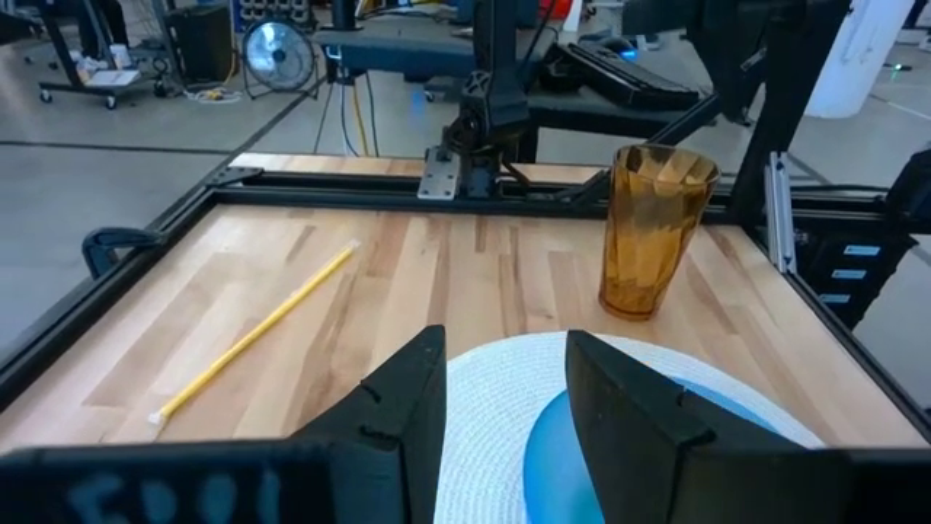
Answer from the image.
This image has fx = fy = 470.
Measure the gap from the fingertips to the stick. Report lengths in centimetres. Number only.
39.0
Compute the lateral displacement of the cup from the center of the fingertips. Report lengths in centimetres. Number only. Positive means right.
15.4
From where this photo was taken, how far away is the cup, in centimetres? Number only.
41.8
